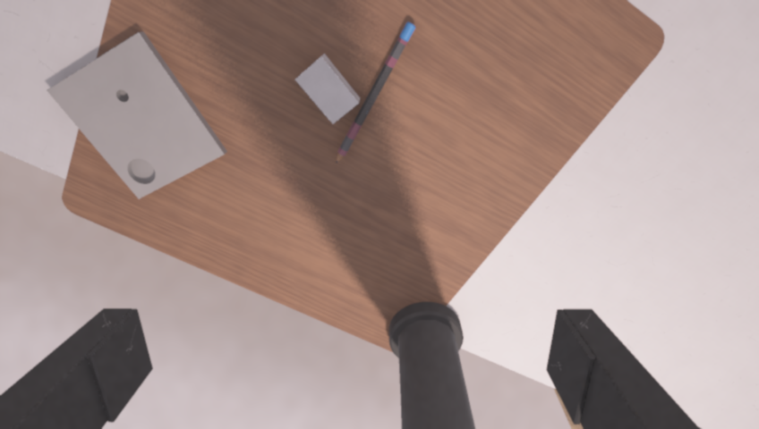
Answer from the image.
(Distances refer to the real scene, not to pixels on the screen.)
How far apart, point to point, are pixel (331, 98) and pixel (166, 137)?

16 centimetres

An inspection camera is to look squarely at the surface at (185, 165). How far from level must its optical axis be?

90 degrees

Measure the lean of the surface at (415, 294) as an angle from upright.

90 degrees

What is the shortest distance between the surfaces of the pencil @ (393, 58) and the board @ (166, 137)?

11 centimetres

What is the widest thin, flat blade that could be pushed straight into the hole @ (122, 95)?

1 centimetre

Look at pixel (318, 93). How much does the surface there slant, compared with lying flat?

0 degrees

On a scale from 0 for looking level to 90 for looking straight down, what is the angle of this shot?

63 degrees

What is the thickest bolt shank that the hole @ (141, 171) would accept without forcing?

3 centimetres

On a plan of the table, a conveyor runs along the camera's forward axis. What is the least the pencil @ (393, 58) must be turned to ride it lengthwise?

29 degrees

